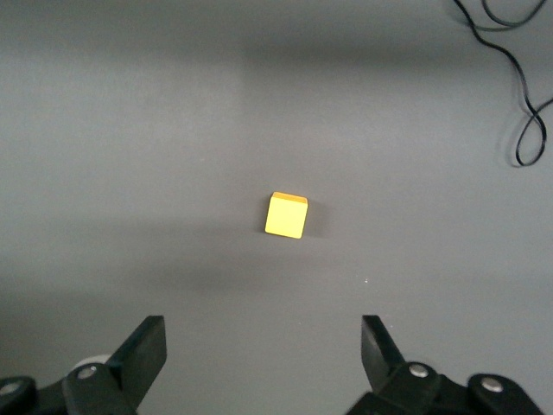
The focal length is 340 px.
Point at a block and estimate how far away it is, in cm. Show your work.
Location: (285, 215)
Edges: (268, 212), (305, 218)
Apparent size = sqrt((305 - 268)^2 + (218 - 212)^2) = 37 px
Actual size ≈ 5.1 cm
Distance = focal length * actual size / apparent size = 340 * 5.1 / 37 = 46.9 cm
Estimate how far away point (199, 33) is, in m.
0.462
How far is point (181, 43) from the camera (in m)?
0.466
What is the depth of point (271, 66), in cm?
46.6
